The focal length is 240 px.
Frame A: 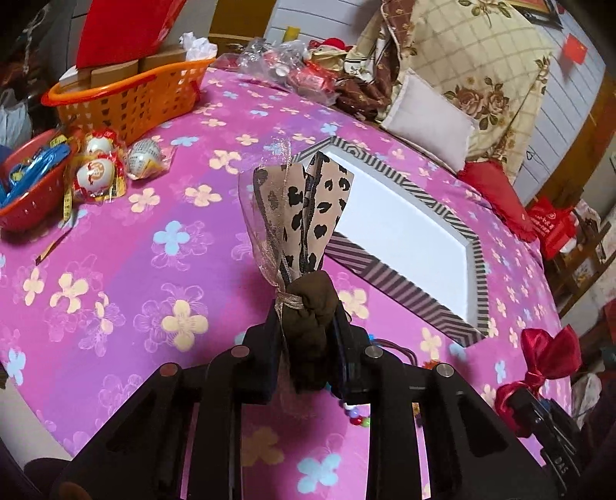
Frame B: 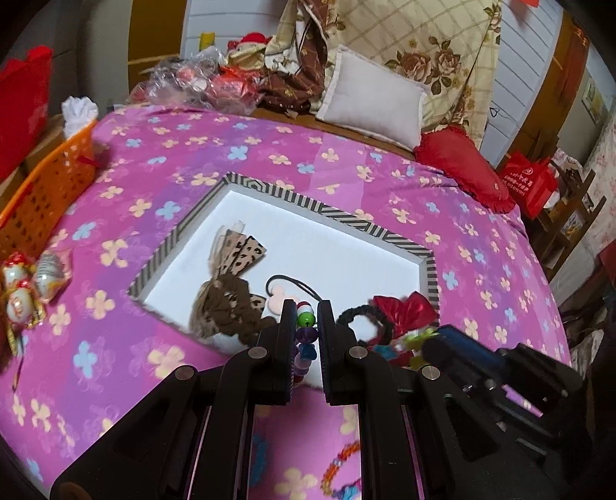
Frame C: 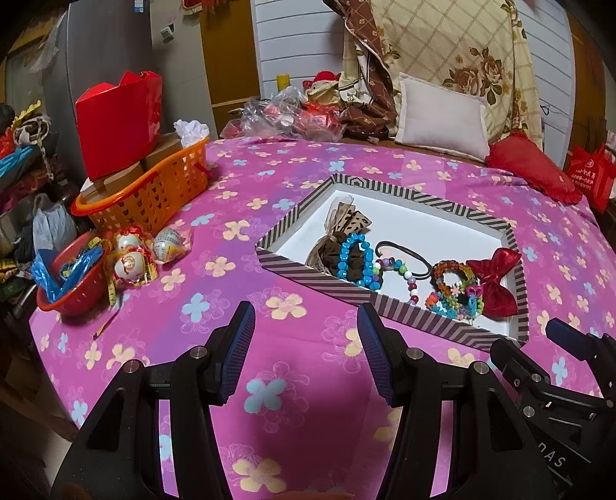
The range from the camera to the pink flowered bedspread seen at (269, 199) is 44 centimetres.
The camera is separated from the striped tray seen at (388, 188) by 38 centimetres.
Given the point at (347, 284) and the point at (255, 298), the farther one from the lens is the point at (255, 298).
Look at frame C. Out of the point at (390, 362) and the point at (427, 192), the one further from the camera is the point at (427, 192).
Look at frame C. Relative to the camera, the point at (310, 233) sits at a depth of 35 centimetres.
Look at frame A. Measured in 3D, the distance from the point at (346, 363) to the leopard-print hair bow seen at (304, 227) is 6 centimetres.
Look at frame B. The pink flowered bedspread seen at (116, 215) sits 28 centimetres from the camera.
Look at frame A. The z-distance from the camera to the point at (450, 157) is 79 centimetres.
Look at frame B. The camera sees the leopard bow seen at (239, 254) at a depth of 25 centimetres.
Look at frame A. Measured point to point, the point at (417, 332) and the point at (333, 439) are 15 centimetres apart.
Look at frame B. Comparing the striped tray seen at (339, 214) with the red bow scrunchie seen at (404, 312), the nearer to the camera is the red bow scrunchie.
